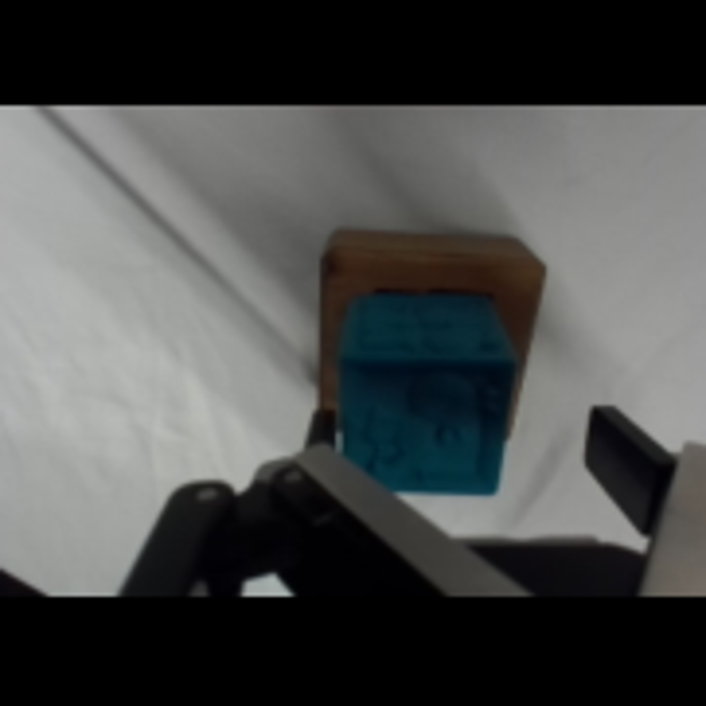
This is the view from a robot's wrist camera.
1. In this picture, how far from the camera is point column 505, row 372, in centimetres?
14.0
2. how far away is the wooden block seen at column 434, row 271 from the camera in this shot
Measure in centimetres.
18.0
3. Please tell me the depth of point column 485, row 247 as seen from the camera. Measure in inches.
7.5
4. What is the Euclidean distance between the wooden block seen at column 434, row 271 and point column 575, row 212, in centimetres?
7.5
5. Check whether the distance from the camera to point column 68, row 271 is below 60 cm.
Yep.
